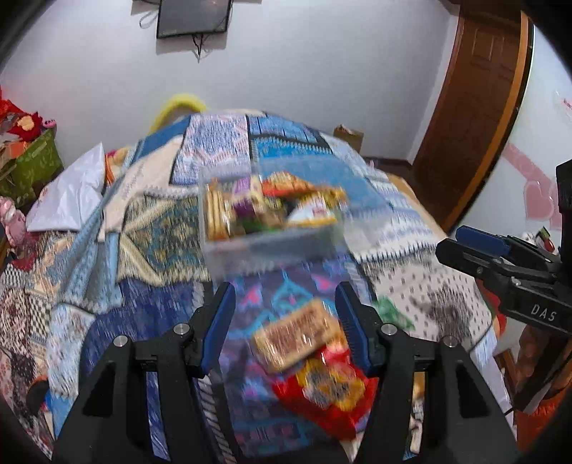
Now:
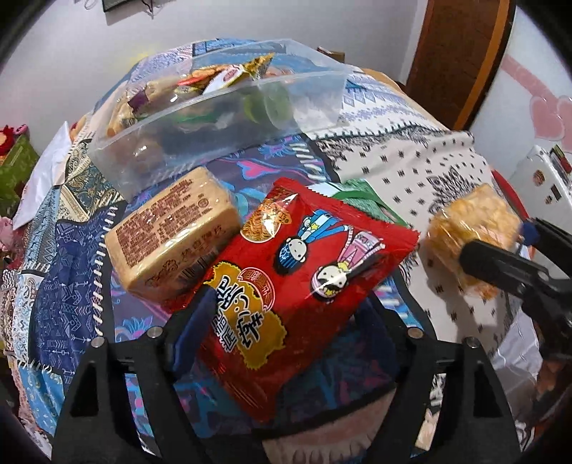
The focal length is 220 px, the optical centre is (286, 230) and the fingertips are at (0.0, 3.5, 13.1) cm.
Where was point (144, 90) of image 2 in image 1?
[251, 202]
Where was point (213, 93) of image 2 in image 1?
[308, 228]
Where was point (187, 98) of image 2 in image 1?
[280, 218]
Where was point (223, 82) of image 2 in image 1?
[312, 215]
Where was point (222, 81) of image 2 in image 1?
[312, 214]
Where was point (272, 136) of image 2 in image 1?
[330, 251]
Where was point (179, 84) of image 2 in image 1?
[266, 193]
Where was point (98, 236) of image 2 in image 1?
[189, 310]
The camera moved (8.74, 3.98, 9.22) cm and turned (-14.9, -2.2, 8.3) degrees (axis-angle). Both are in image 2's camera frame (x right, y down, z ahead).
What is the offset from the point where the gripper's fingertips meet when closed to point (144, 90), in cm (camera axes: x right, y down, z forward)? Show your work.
In image 1: (251, 202)
Lens distortion: too large to triangulate
Depth ≈ 13.9 cm
Right of the camera ≈ -13.1 cm
Down from the camera ≈ -12.9 cm
From the fingertips = (right, down, depth) - fingertips = (-13.1, -12.9, 13.9) - (0.0, 3.5, 13.1) = (-13.1, -16.4, 0.8) cm
Between the fingers? no
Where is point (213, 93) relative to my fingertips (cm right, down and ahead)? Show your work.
In image 1: (308, 228)
Lens distortion: too large to triangulate
Depth ≈ 14.1 cm
Right of the camera ≈ -5.8 cm
Down from the camera ≈ -10.7 cm
From the fingertips = (right, down, depth) - fingertips = (-5.8, -10.7, 14.1) - (0.0, 3.5, 13.1) = (-5.8, -14.2, 1.0) cm
Between the fingers? no
